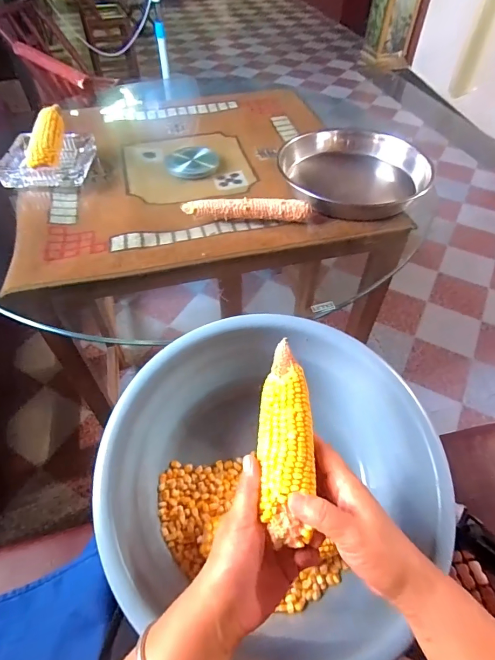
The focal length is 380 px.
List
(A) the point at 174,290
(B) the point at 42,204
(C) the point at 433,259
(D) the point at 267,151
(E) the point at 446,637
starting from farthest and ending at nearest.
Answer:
1. (C) the point at 433,259
2. (A) the point at 174,290
3. (D) the point at 267,151
4. (B) the point at 42,204
5. (E) the point at 446,637

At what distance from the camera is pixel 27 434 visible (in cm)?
109.8

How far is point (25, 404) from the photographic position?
1.120 metres

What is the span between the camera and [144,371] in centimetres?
41.0

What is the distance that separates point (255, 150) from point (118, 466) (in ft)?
2.335

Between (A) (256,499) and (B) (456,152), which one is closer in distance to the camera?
(A) (256,499)

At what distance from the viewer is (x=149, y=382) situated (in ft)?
1.356

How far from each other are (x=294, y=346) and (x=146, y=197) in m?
0.435

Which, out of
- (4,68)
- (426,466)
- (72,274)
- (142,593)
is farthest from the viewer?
(4,68)

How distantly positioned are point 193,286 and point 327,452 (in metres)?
1.106

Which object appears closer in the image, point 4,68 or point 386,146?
point 386,146

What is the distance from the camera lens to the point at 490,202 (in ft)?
6.239

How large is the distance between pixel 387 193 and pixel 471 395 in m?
0.726

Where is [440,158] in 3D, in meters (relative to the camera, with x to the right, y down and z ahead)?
(1.065, -0.946, 2.110)

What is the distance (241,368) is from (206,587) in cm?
24.6

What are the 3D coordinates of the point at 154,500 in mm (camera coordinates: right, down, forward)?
(-108, 198, 442)

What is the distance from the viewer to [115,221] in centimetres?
66.9

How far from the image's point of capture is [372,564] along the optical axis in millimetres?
281

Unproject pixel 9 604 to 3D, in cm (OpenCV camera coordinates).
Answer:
(-30.1, 34.8, 48.4)

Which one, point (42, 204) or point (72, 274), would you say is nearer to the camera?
point (72, 274)

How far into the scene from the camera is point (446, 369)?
1.200 m

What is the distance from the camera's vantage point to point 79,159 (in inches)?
28.13

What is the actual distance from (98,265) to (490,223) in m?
1.756
